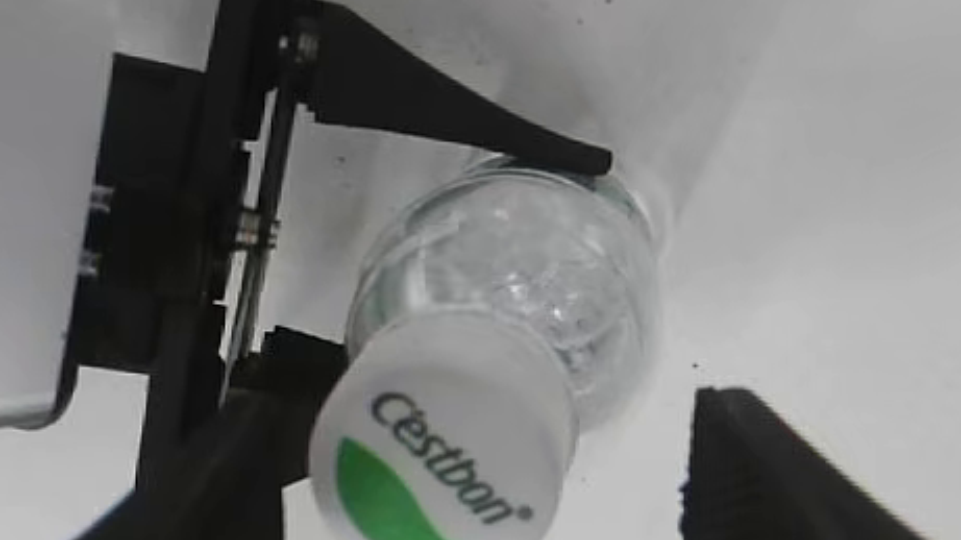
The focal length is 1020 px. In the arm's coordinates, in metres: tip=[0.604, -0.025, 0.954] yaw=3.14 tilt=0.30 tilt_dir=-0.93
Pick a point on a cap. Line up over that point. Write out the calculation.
Cap: pixel (440, 449)
Spot straight below the gripper: (487, 468)
Gap right in the picture ≈ -0.006 m
Gap up in the picture ≈ 0.003 m
Picture right, in the arm's axes = (cos(yaw), sin(yaw)) = (cos(3.14), sin(3.14)) = (-1.000, 0.002)
Picture up, in the arm's axes = (-sin(yaw), cos(yaw)) = (-0.002, -1.000)
Move = gap right * picture right + gap up * picture up = -0.006 * (-1.000, 0.002) + 0.003 * (-0.002, -1.000) = (0.006, -0.003) m
New position = tip + move = (0.604, -0.025) + (0.006, -0.003) = (0.610, -0.028) m
Distance to move = sqrt(0.006^2 + (-0.003)^2) = 0.007 m
Lined up to begin with (within 0.02 m)? 0.007 < 0.02, so yes
